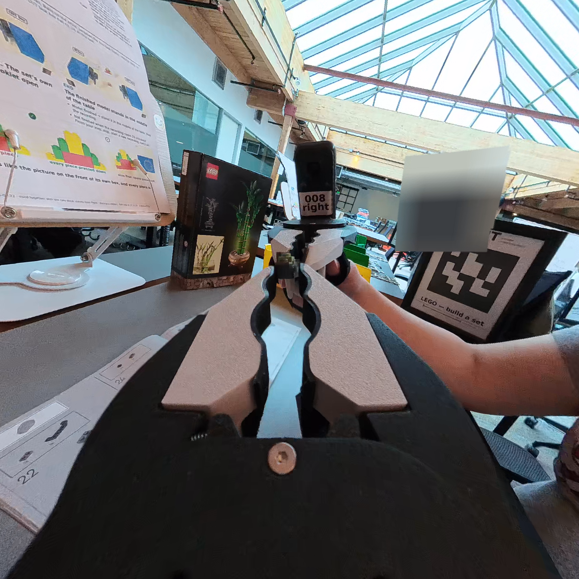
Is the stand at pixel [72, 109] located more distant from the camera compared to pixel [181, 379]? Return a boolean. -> true
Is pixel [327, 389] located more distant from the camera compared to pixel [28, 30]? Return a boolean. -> false
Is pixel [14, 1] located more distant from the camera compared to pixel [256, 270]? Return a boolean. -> false
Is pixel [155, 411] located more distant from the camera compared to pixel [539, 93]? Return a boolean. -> false
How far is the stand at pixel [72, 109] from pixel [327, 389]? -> 461 mm
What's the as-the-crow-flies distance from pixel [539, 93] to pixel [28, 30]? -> 8000 mm
